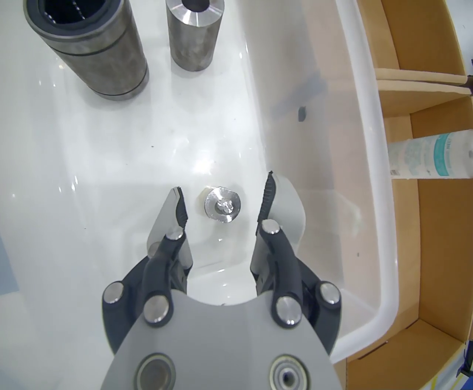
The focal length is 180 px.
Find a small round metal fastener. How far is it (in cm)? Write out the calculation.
Position in the image: (223, 205)
Edges: (205, 198), (239, 211)
Apparent size = √((239 - 205)² + (211 - 198)²) = 36 px
Actual size ≈ 2.5 cm
Distance from the camera = focal length × actual size / apparent size = 180 × 2.5 / 36 = 12.5 cm
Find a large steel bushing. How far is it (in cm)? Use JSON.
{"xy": [91, 47], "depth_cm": 8.6}
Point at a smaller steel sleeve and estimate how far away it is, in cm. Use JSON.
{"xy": [196, 31], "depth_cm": 11.2}
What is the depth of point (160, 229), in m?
0.094
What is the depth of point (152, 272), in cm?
7.0
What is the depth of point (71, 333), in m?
0.138
